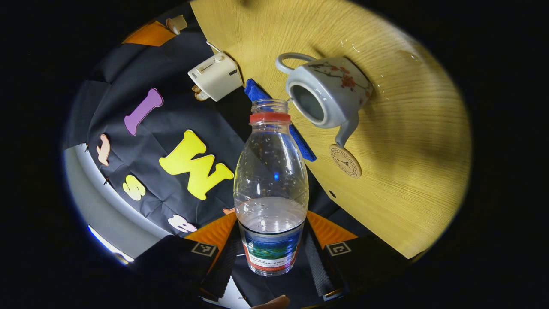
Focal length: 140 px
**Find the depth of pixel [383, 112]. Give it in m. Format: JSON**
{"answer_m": 0.109}

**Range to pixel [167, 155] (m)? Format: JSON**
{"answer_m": 0.568}

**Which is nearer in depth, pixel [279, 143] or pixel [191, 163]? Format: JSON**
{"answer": "pixel [279, 143]"}

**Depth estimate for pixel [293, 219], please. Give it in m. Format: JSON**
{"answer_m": 0.088}

